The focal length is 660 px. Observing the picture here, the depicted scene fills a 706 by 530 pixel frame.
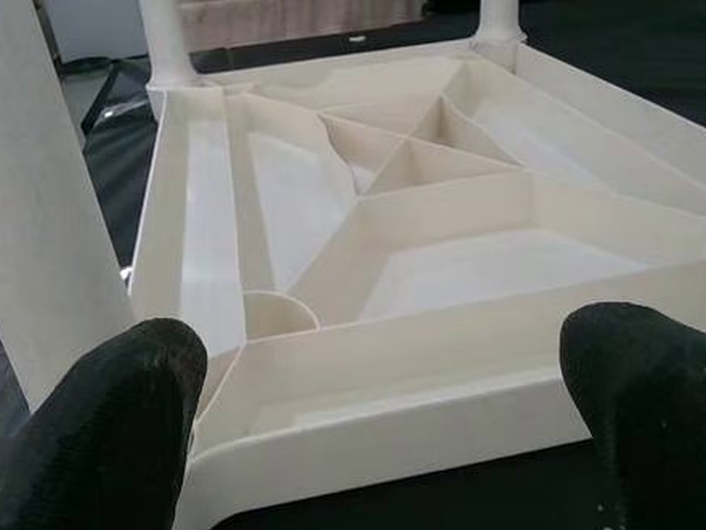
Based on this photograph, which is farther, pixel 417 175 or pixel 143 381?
pixel 417 175

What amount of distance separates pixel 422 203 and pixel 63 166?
218 millimetres

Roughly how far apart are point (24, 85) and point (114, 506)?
8.9 cm

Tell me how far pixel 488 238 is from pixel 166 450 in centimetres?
27.2

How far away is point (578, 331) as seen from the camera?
4.00 inches

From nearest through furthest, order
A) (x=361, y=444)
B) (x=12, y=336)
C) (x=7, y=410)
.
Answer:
(x=12, y=336), (x=361, y=444), (x=7, y=410)

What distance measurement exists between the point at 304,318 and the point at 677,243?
17.1 centimetres

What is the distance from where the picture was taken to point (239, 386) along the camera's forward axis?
0.227 m

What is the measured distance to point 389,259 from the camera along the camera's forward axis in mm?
329

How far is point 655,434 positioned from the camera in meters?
0.078

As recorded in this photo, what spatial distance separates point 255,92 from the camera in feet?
1.788

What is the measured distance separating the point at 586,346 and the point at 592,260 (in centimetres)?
22.7

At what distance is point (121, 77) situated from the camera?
0.746 m

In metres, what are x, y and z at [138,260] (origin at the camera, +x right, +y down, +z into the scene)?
(-0.096, -0.002, 0.292)

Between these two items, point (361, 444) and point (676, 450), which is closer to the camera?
point (676, 450)

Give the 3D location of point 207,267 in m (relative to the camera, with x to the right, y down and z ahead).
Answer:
(-0.070, 0.001, 0.316)

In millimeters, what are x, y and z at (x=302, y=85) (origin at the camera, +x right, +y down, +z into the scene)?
(-44, -156, 568)

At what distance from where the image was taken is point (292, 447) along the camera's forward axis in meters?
0.198

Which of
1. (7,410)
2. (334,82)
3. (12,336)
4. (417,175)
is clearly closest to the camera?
(12,336)

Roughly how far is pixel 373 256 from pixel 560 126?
0.192 m

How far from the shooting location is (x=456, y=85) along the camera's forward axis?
0.536 metres

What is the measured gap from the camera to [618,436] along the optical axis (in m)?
0.086

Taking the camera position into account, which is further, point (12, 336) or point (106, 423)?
point (12, 336)
